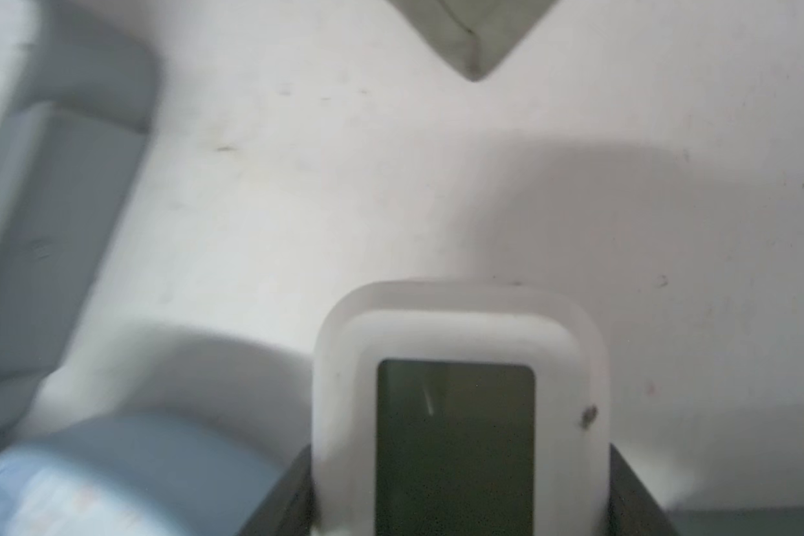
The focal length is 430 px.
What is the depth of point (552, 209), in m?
0.146
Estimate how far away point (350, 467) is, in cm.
7.3
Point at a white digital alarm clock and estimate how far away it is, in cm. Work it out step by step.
Pixel: (462, 376)
Edge pixels: (313, 437), (608, 439)
Apparent size = sqrt((608 - 313)^2 + (439 - 437)^2) = 295 px
True size ≈ 4.9 cm
Depth = focal length * true size / apparent size = 430 * 4.9 / 295 = 7.1 cm
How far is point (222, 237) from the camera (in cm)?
15.6
